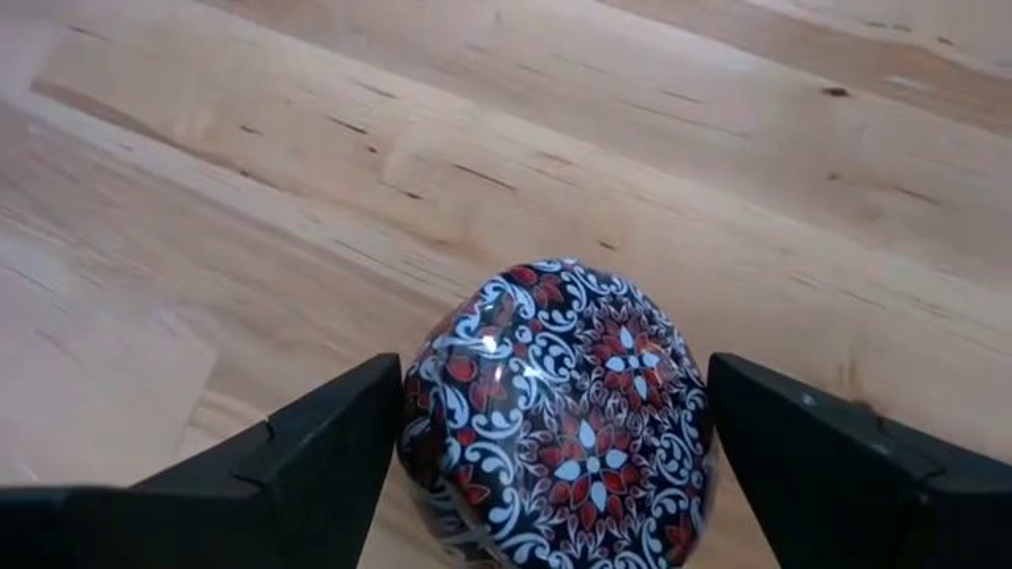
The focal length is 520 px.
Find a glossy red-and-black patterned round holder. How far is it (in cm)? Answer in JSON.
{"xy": [554, 444], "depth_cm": 8.8}
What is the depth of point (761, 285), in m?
0.140
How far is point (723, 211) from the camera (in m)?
0.143
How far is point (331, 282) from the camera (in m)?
0.147
